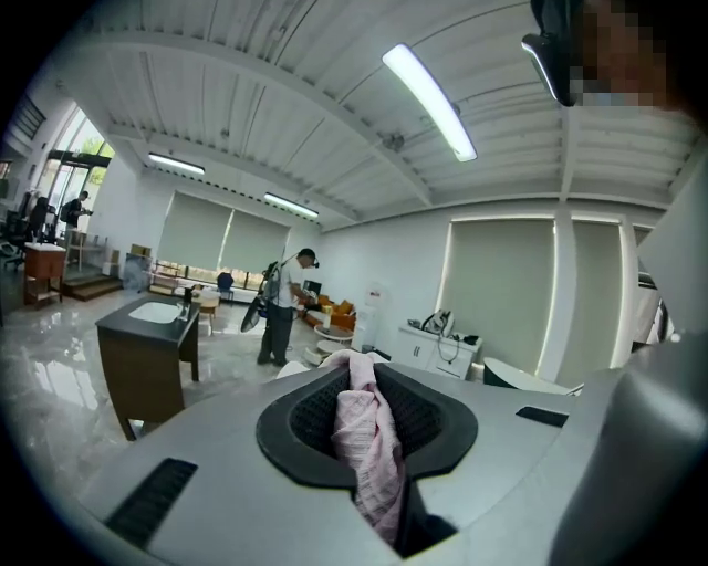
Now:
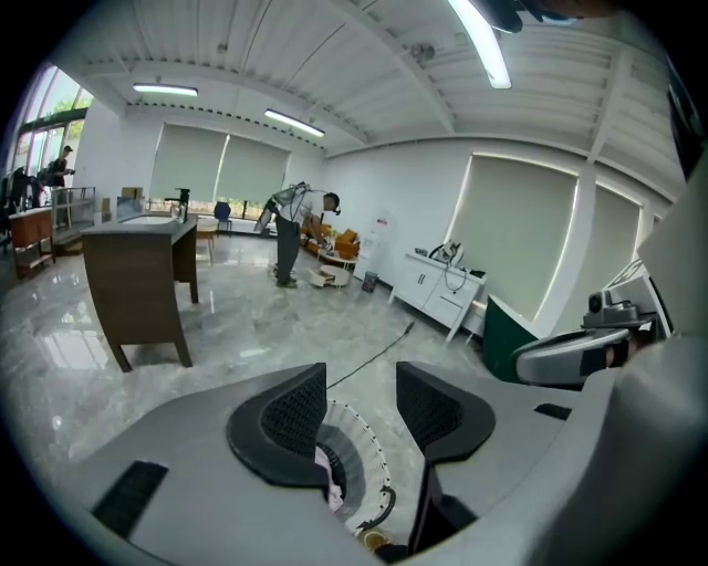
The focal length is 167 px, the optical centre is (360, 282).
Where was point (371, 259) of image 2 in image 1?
[367, 331]
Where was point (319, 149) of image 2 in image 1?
[315, 225]
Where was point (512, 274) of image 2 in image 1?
[506, 332]
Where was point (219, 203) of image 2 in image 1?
[222, 274]
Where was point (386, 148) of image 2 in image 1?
[374, 223]
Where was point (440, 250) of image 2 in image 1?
[431, 321]
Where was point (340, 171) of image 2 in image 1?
[335, 245]
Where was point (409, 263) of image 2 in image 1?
[404, 335]
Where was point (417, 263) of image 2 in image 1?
[411, 336]
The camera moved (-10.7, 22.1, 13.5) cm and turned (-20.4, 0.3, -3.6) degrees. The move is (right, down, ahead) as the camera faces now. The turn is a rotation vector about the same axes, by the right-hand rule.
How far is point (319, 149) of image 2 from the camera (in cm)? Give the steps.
Match in image 1: (315, 225)
Lens distortion: too large to triangulate
Estimated depth ≈ 422.1 cm
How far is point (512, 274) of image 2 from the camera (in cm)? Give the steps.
Match in image 1: (506, 332)
Lens distortion: too large to triangulate
Estimated depth ≈ 175.1 cm
